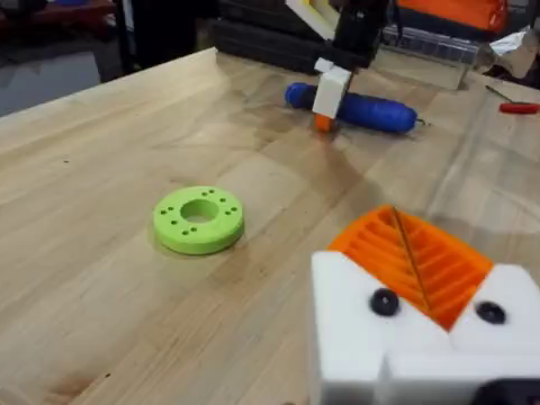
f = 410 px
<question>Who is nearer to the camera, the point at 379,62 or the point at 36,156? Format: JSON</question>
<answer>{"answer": "point at 36,156"}</answer>
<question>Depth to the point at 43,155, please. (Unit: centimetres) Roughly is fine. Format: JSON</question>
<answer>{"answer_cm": 51}</answer>
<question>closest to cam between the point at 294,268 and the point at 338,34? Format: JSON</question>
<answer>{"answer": "point at 294,268"}</answer>
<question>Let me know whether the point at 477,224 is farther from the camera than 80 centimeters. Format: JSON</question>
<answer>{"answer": false}</answer>
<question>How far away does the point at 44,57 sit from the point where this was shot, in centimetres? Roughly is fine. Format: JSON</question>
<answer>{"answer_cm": 144}</answer>
